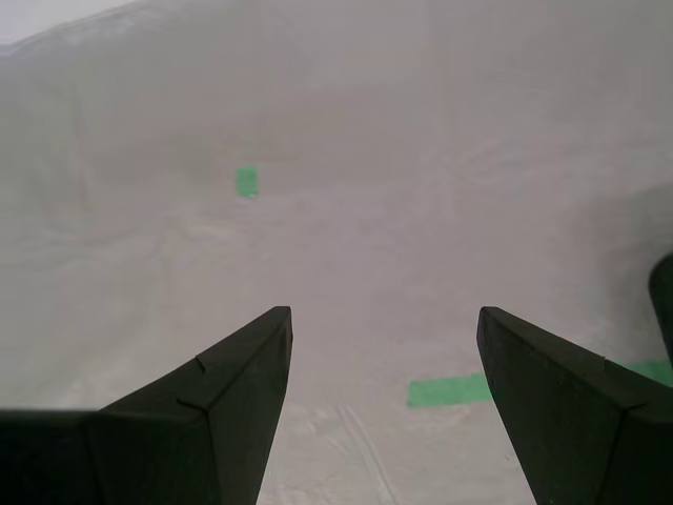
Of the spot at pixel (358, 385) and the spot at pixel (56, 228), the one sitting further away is the spot at pixel (56, 228).
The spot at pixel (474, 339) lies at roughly 300 mm from the camera.
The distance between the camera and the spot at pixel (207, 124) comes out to 363 mm.
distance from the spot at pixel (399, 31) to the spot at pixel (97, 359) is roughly 383 mm
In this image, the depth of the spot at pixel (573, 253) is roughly 292 mm.
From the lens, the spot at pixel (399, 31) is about 334 mm away.
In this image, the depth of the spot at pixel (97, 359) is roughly 363 mm.
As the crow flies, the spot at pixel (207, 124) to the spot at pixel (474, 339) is 287 mm.
